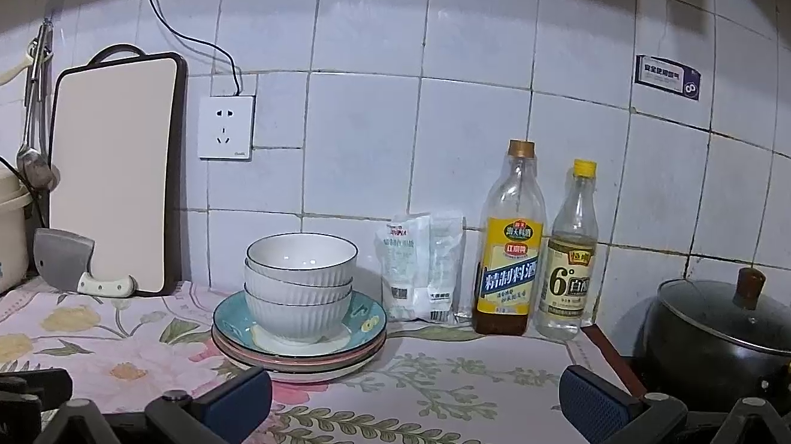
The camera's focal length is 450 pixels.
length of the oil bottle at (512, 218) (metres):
0.262
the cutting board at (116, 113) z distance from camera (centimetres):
54.9
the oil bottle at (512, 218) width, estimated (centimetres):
7.6
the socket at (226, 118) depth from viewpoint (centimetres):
57.6
